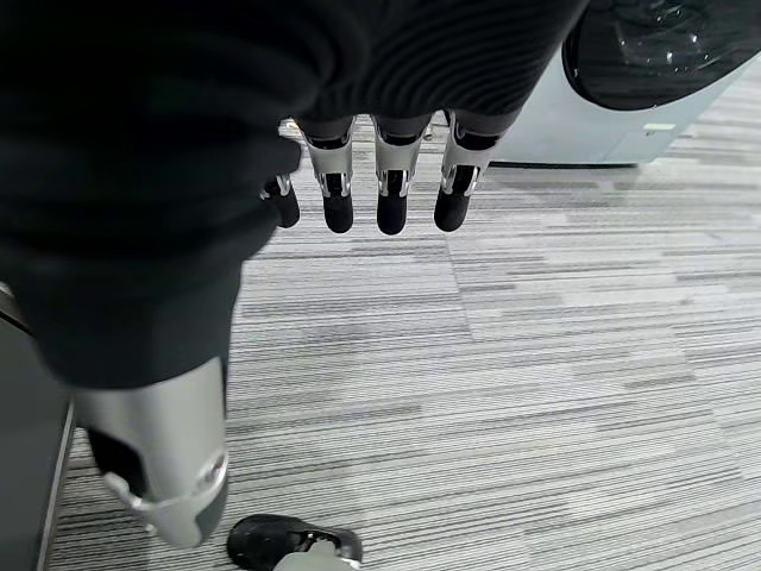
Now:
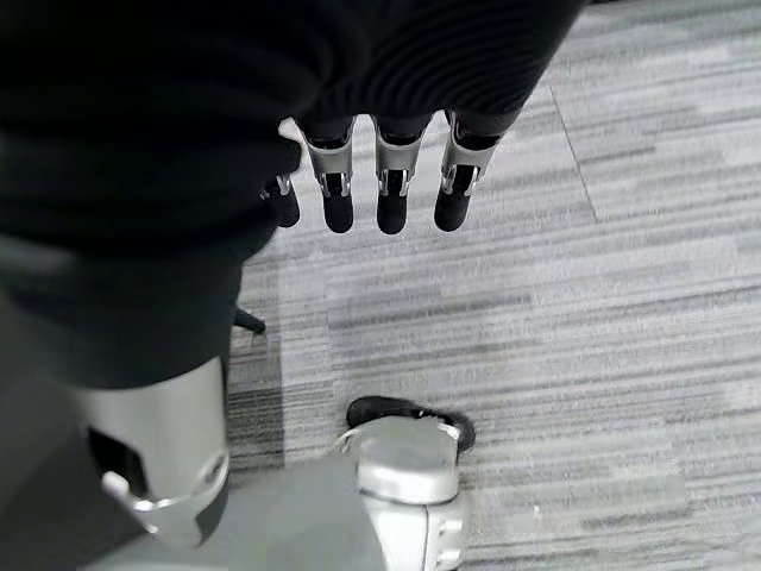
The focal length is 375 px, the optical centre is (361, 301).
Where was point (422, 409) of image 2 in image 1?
[312, 530]
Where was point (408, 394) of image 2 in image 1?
[299, 511]
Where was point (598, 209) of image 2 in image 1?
[474, 331]
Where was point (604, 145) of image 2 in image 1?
[479, 278]
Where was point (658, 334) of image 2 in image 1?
[518, 448]
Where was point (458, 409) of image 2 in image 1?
[348, 527]
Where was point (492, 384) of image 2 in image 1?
[383, 497]
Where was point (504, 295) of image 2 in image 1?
[397, 405]
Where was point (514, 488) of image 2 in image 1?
out of view
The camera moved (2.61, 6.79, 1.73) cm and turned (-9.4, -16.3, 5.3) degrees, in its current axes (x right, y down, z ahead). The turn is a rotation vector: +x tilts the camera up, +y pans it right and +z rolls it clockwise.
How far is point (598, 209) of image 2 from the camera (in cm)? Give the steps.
Match in image 1: (474, 331)
Lens distortion: small
With the camera's turn undone = (474, 331) rotated by (9.4, 16.3, -5.3) degrees = (605, 251)
Shift in y = 251 − 209 = 42 px
Pixels from centre = 251 − 301 = -50 px
Depth = (focal length × move down − pixels from centre × move ahead) ÷ shift = (375 × 6.79 − (-50) × 1.73) ÷ 42 = (2546.25 − (-86.5)) ÷ 42 = 2632.75 ÷ 42 = 62.7 cm
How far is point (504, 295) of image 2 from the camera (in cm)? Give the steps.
Match in image 1: (397, 405)
Lens distortion: small
With the camera's turn undone = (397, 405) rotated by (9.4, 16.3, -5.3) degrees = (515, 337)
Shift in y = 337 − 295 = 42 px
Pixels from centre = 337 − 301 = 36 px
Depth = (focal length × move down − pixels from centre × move ahead) ÷ shift = (375 × 6.79 − 36 × 1.73) ÷ 42 = (2546.25 − 62.28) ÷ 42 = 2483.97 ÷ 42 = 59.1 cm
